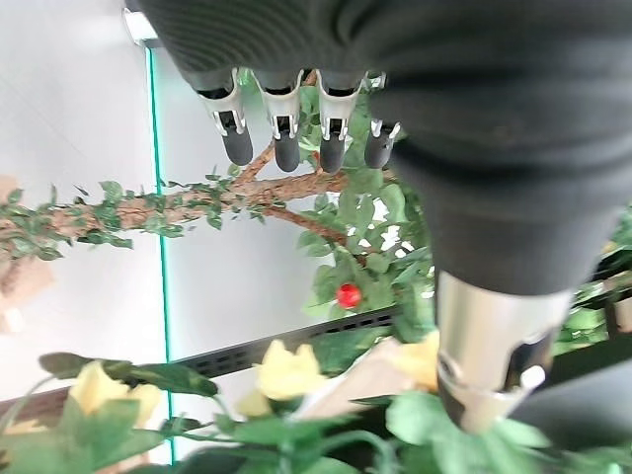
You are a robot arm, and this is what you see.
Seen from the camera, the point at (304, 430) lies further off than the point at (462, 109) by about 9.1 centimetres.
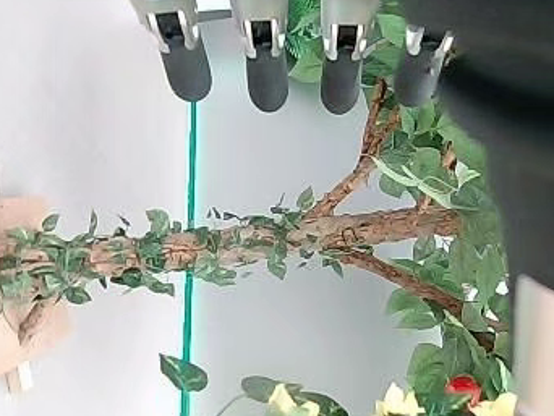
Seen from the camera, the point at (25, 185) lies further off than the point at (549, 347) by about 105.0 centimetres.
